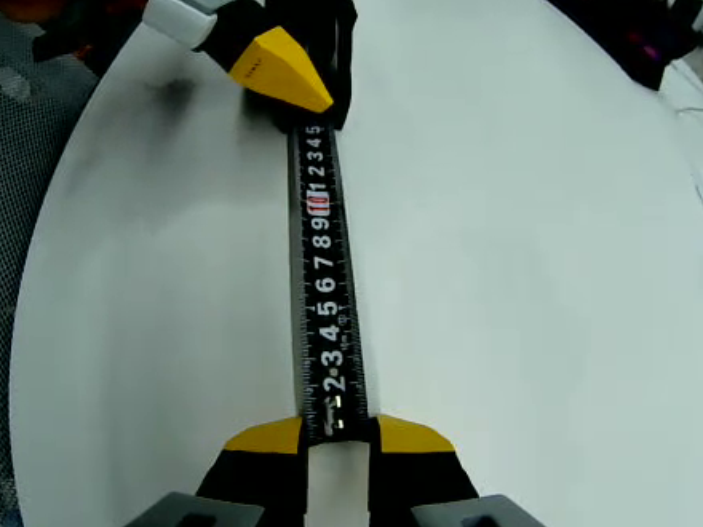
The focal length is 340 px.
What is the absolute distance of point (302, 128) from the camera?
6.77 inches

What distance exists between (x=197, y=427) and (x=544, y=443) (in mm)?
158

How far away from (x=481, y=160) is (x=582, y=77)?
18.9 cm

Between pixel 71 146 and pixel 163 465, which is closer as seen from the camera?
pixel 163 465

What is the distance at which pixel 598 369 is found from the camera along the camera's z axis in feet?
0.453

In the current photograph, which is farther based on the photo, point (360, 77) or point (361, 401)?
point (360, 77)

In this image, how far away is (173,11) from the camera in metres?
0.108

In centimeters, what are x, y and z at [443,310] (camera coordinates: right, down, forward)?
(4.1, 2.1, 14.8)

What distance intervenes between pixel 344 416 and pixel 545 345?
0.103 meters

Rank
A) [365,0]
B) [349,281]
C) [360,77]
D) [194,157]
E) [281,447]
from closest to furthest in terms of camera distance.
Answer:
[281,447], [349,281], [194,157], [360,77], [365,0]

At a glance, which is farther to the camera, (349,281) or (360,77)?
(360,77)

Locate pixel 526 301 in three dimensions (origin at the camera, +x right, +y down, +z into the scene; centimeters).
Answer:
(8.6, 1.9, 15.0)

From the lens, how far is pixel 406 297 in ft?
0.489

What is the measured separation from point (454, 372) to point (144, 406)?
141mm

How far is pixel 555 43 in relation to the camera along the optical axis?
0.246 m

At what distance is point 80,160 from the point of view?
0.176 metres

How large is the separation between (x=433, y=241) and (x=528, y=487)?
0.131 metres

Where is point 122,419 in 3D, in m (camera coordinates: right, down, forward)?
(-0.107, 0.075, 0.120)

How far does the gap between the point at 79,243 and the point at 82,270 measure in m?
0.019

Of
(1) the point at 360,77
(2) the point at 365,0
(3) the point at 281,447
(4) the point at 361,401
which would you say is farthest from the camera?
(2) the point at 365,0

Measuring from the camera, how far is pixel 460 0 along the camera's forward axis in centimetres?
26.0

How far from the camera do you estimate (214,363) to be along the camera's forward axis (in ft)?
0.442

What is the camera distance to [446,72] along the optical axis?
8.16 inches
